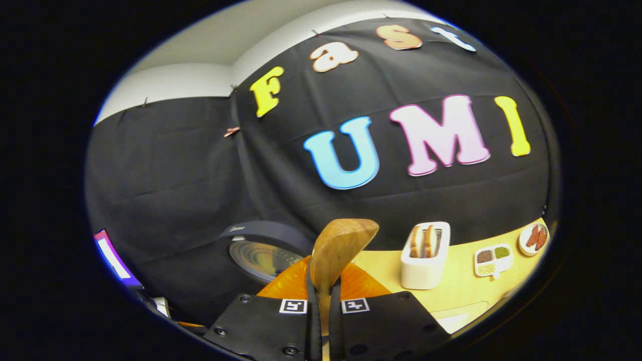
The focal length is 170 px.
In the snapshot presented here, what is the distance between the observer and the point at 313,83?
2.104 ft

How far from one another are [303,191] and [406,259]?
0.616 meters

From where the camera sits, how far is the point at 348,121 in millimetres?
628

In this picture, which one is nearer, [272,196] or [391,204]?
[391,204]

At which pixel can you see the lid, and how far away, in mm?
(261,250), 326 mm

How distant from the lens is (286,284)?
81 millimetres

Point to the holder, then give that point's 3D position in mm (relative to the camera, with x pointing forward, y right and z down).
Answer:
[425,263], at (299, 265, 229)

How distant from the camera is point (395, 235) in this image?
649 millimetres

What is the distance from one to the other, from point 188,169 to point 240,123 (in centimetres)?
54.4

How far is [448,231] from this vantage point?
365mm

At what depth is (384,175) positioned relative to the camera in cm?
61.4

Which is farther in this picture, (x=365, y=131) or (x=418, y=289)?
(x=365, y=131)

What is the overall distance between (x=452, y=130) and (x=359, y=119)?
393mm

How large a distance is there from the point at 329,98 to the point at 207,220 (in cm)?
104.4

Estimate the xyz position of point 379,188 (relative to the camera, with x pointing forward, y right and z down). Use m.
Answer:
(0.637, 0.241, 0.021)

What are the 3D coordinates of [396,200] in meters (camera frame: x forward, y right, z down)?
(0.615, 0.310, 0.078)

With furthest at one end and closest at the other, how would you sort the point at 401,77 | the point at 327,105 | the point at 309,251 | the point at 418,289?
the point at 327,105 → the point at 401,77 → the point at 418,289 → the point at 309,251

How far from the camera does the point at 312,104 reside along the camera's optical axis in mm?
687

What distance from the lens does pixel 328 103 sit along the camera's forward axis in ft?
2.103

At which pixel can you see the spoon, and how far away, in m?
[341,245], 0.080 m

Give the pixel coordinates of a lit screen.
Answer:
(113, 255)
